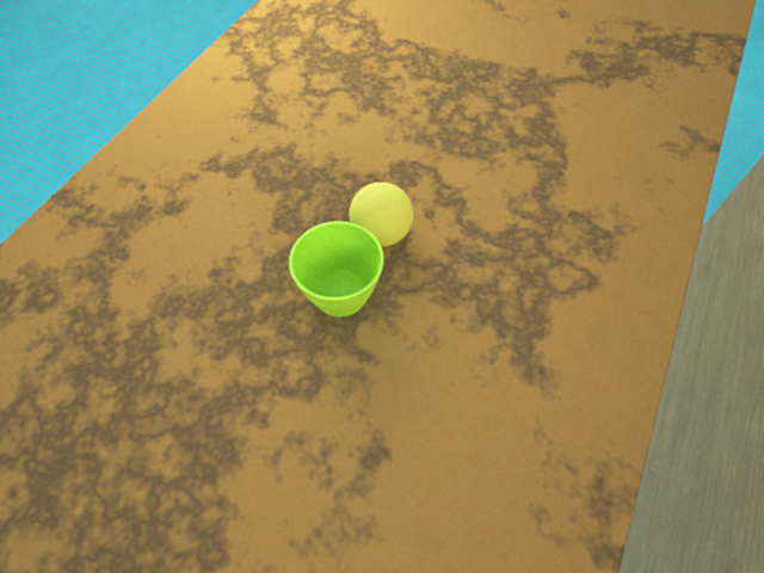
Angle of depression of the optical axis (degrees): 59
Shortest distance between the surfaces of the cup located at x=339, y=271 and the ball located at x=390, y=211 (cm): 1.5
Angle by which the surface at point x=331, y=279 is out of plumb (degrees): 89
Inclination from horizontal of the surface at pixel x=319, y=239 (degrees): 78
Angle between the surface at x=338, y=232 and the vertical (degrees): 11
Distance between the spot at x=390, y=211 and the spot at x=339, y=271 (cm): 8.6
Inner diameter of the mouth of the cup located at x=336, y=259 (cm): 8.4
